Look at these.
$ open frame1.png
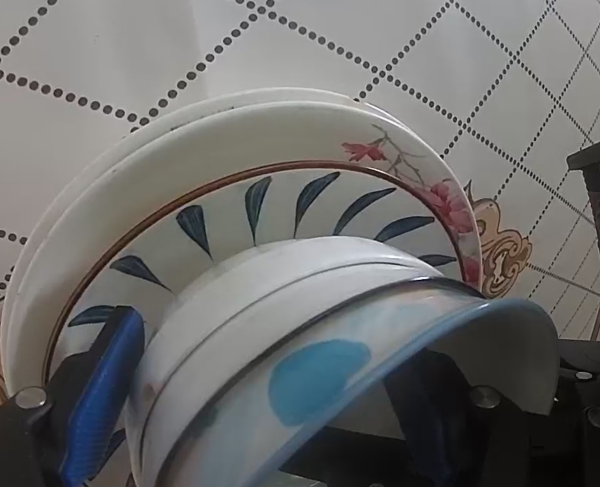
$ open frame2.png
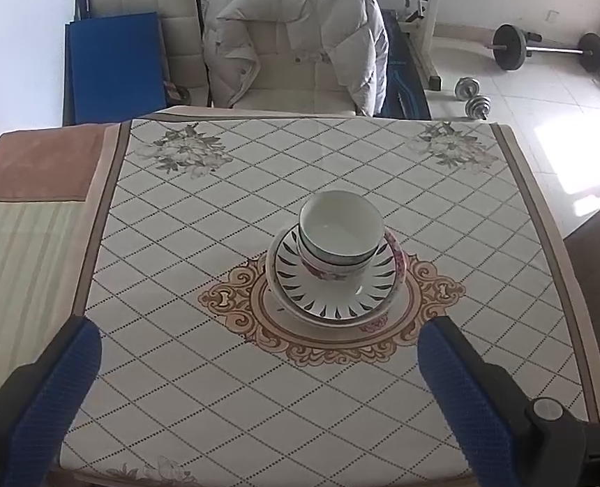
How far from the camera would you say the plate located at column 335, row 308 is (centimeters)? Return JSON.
{"answer_cm": 61.0}
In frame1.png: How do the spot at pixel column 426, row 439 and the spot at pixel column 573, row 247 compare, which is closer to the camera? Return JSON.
{"answer": "spot at pixel column 426, row 439"}
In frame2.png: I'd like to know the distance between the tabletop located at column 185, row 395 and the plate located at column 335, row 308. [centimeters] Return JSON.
{"answer_cm": 24.5}
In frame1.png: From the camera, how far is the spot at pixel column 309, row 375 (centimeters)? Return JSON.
{"answer_cm": 7.8}
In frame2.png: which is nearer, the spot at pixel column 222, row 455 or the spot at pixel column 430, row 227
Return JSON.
{"answer": "spot at pixel column 222, row 455"}
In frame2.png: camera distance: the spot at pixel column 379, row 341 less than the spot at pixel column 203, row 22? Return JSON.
{"answer": true}
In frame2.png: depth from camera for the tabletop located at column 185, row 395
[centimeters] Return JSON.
{"answer_cm": 55.2}
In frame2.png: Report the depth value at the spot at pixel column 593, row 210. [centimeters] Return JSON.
{"answer_cm": 170.1}
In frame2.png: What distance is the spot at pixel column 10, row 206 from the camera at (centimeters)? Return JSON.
{"answer_cm": 71.6}
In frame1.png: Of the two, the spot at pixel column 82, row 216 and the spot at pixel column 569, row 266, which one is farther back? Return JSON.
{"answer": "spot at pixel column 569, row 266"}
